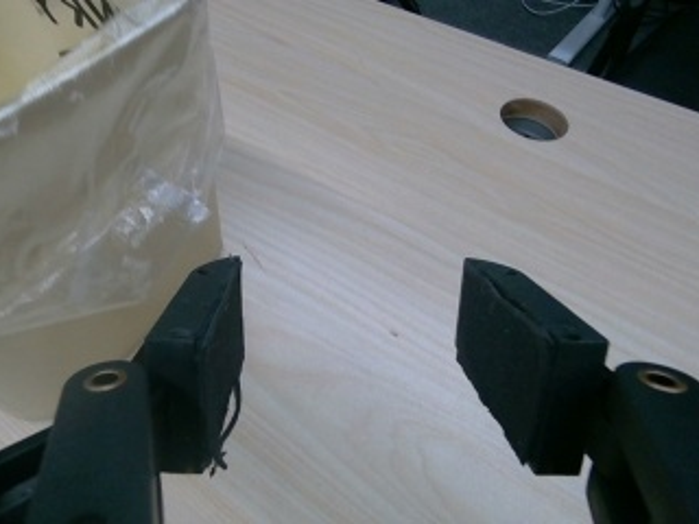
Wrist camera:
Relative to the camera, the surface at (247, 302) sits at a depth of 25.2 cm.
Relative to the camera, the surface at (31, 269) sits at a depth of 13.9 cm.
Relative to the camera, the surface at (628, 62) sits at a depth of 83.1 cm.
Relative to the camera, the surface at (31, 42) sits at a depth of 22.8 cm.
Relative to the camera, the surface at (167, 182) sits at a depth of 16.9 cm.
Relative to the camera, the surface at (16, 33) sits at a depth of 22.6 cm.
